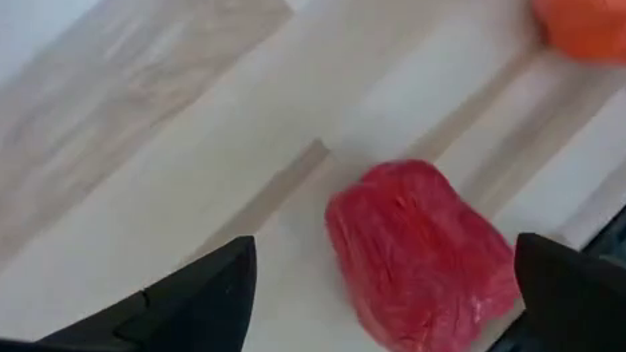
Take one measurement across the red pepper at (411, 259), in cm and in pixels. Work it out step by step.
Real size ≈ 7.0 cm
Edge pixels: (346, 189), (479, 332)
Size in the image = √((479 − 346)² + (332 − 189)²) = 195 px
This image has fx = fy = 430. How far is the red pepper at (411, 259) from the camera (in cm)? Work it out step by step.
Distance = focal length × real size ÷ size in the image = 430 × 7.0 ÷ 195 = 15.4 cm
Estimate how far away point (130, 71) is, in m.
0.159
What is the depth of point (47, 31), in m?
0.150
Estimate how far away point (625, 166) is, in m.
0.231
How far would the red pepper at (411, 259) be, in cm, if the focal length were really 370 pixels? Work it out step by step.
Distance = focal length × real size ÷ size in the image = 370 × 7.0 ÷ 195 = 13.3 cm
